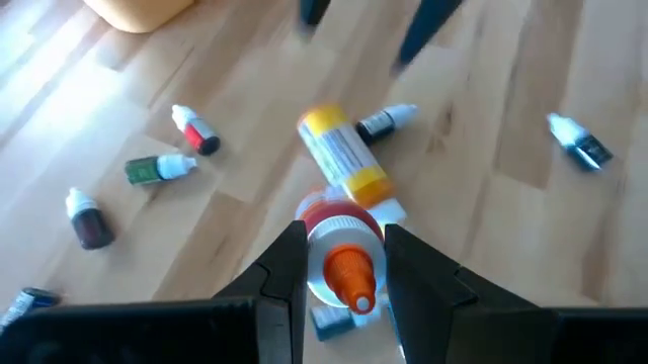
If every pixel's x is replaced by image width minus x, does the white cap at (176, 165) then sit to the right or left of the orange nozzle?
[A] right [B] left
A
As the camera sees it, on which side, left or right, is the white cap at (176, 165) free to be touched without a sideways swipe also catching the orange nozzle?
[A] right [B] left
B
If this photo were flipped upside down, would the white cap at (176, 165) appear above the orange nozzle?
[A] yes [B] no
B
